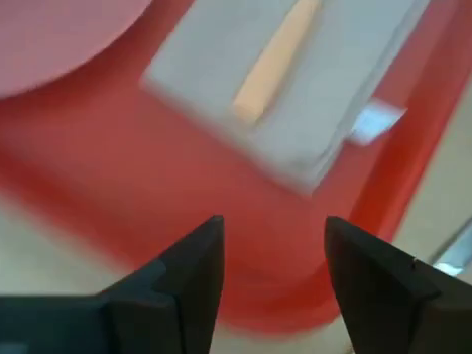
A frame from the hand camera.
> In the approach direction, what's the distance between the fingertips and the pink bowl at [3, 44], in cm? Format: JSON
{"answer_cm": 10.4}
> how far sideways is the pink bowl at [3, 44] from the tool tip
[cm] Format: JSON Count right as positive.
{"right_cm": -15.1}
